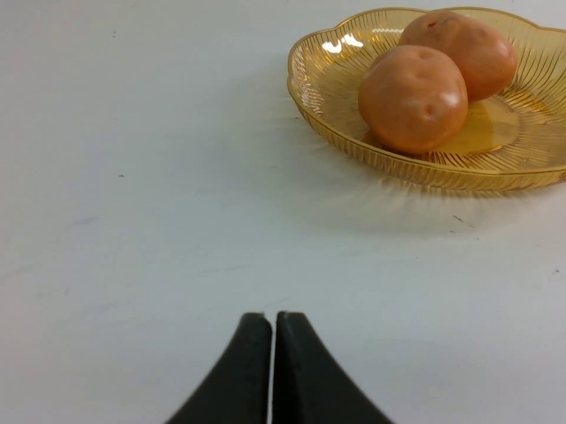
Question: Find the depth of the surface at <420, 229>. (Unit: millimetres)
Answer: Close to 340 mm.

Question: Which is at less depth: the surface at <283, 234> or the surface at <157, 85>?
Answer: Closer: the surface at <283, 234>

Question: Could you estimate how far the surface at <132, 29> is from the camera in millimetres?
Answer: I'd say 548 mm.

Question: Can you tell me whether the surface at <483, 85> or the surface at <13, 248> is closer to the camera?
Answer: The surface at <13, 248> is closer.

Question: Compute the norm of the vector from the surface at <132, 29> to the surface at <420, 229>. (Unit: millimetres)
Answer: 376 mm or so.

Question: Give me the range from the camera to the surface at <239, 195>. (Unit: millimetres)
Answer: Maybe 360 mm.

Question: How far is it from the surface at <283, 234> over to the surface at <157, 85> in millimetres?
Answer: Just about 215 mm.

